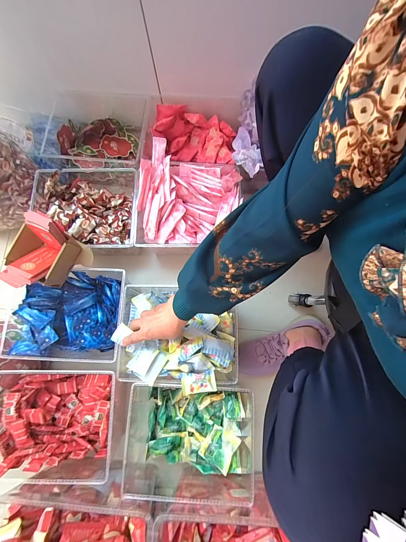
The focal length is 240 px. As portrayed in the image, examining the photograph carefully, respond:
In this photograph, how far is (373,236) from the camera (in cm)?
20.4

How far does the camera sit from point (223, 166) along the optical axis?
583 mm

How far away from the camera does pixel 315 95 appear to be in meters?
0.346

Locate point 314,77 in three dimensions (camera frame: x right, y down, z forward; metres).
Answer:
(0.155, -0.269, 0.333)

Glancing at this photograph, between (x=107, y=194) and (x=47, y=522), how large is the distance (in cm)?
66.4

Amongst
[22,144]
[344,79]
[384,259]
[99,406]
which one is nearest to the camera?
[344,79]

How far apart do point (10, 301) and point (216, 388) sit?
636 millimetres

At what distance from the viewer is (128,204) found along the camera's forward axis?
674 millimetres

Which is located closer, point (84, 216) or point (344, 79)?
point (344, 79)

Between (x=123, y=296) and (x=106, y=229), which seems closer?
(x=123, y=296)

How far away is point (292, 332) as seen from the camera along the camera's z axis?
0.560 meters

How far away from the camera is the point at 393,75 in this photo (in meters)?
0.133

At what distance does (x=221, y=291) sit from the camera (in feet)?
1.056

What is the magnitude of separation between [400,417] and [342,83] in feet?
1.059

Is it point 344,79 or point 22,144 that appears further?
point 22,144

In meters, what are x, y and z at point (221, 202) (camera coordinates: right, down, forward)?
(0.043, -0.163, 0.570)

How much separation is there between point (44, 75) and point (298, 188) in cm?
75.9

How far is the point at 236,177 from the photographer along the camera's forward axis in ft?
1.771

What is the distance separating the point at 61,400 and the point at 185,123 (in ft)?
2.570

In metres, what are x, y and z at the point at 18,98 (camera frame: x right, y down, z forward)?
(-0.525, -0.491, 0.684)

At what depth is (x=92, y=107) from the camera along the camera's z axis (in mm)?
704

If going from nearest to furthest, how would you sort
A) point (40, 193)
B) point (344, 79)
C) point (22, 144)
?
point (344, 79) < point (40, 193) < point (22, 144)

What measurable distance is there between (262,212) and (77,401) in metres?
0.600
